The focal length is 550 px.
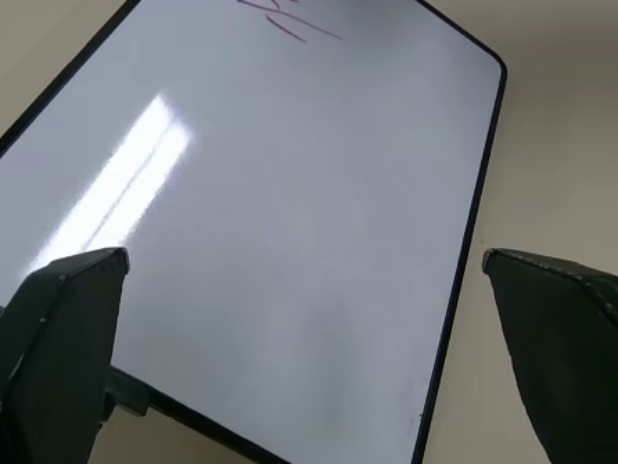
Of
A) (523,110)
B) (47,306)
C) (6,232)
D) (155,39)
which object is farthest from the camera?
(523,110)

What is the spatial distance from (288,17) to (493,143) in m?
0.14

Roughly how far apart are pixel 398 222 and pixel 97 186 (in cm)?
14.0

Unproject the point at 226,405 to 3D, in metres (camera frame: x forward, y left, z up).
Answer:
(0.194, 0.030, -0.062)

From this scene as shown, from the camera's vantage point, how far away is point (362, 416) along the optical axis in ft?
0.72

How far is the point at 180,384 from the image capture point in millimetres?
188

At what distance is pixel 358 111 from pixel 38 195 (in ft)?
0.53

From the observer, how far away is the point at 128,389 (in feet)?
0.58

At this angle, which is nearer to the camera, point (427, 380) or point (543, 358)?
point (543, 358)

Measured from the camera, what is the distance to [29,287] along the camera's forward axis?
7.2cm

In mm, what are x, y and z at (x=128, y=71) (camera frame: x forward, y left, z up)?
(221, 76, 68)

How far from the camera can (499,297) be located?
10.4 centimetres

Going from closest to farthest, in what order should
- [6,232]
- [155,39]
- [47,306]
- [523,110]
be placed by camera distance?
1. [47,306]
2. [6,232]
3. [155,39]
4. [523,110]

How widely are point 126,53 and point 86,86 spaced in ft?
0.09

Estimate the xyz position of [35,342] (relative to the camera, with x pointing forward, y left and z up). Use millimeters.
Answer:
(63, 33, -13)

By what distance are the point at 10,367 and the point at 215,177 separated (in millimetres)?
171

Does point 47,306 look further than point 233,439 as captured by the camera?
No

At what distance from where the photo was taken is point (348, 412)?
8.57 inches

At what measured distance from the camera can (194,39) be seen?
0.24 meters

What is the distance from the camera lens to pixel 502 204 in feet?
1.01

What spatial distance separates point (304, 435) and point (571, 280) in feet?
0.49

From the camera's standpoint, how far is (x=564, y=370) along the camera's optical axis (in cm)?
8.1

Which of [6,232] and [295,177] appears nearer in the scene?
[6,232]
